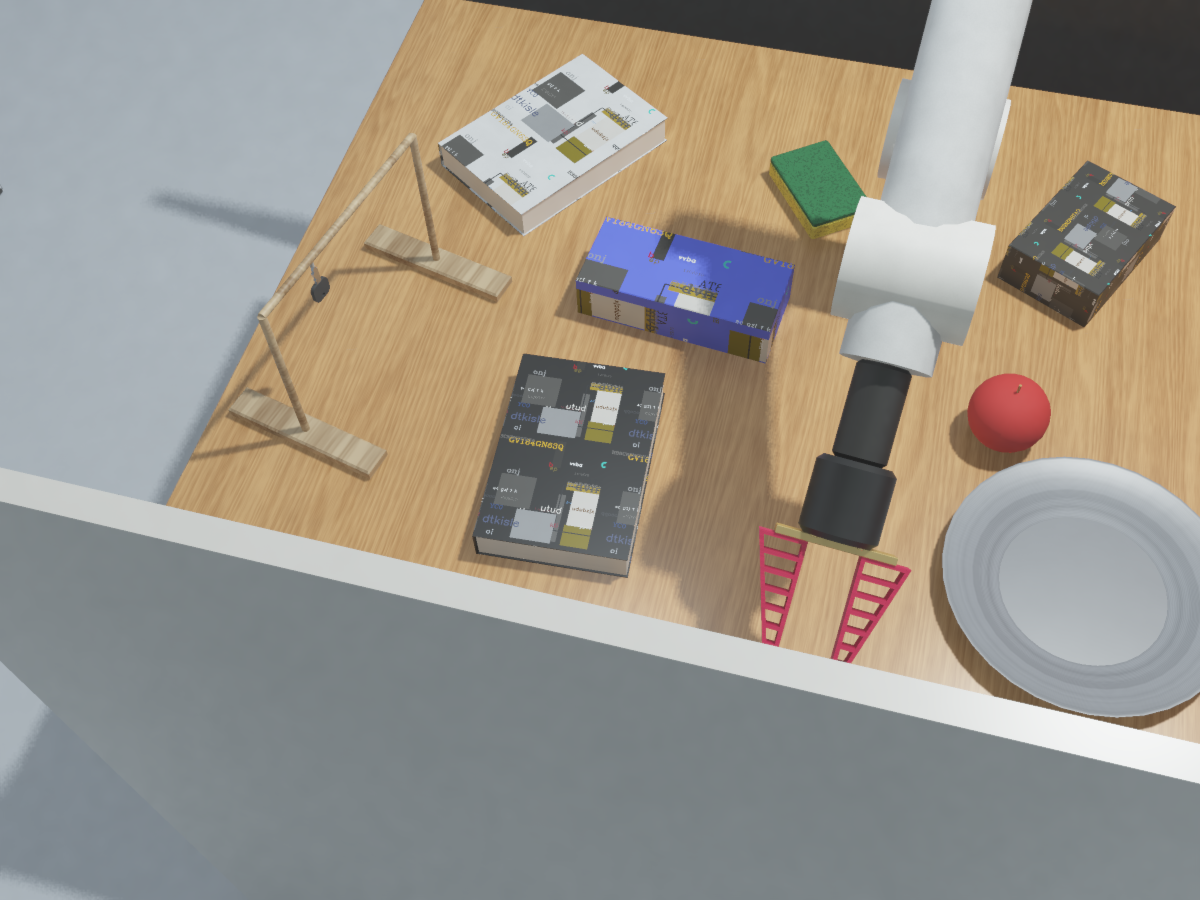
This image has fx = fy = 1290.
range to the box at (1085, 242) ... 1.26 m.
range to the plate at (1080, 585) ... 1.12 m.
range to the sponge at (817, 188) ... 1.34 m.
